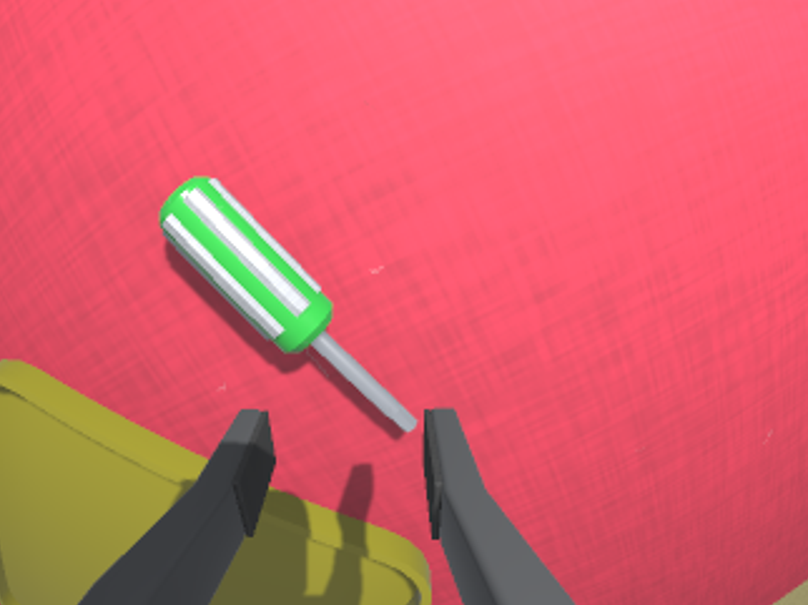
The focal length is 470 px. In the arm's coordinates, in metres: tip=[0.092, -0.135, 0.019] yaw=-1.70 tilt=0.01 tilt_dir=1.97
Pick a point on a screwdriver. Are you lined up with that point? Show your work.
Screwdriver: pixel (262, 279)
Spot straight below the gripper: (362, 323)
Offset right in the picture ≈ -0.030 m
Offset up in the picture ≈ 0.025 m
Picture right, in the arm's axes = (cos(yaw), sin(yaw)) = (cos(-1.70), sin(-1.70)) = (-0.129, -0.992)
Picture up, in the arm's axes = (-sin(yaw), cos(yaw)) = (0.992, -0.129)
Move = offset right × picture right + offset up × picture up = -0.030 × (-0.129, -0.992) + 0.025 × (0.992, -0.129) = (0.029, 0.027) m
Goal = tip + move = (0.092, -0.135) + (0.029, 0.027) = (0.121, -0.108) m
Length of the move = √(0.029² + 0.027²) = 0.040 m
Lined up (within 0.02 m)? 0.040 ≥ 0.02, so no
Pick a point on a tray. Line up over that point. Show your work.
Tray: pixel (101, 503)
Spot straight below the gripper: (362, 323)
Offset right in the picture ≈ -0.148 m
Offset up in the picture ≈ -0.102 m
Picture right, in the arm's axes = (cos(yaw), sin(yaw)) = (cos(-1.70), sin(-1.70)) = (-0.129, -0.992)
Picture up, in the arm's axes = (-sin(yaw), cos(yaw)) = (0.992, -0.129)
Move = offset right × picture right + offset up × picture up = -0.148 × (-0.129, -0.992) + (-0.102) × (0.992, -0.129) = (-0.082, 0.160) m
Goal = tip + move = (0.092, -0.135) + (-0.082, 0.160) = (0.010, 0.025) m
Length of the move = √((-0.082)² + 0.160²) = 0.180 m
Lined up to begin with (within 0.02 m)? 0.180 ≥ 0.02, so no
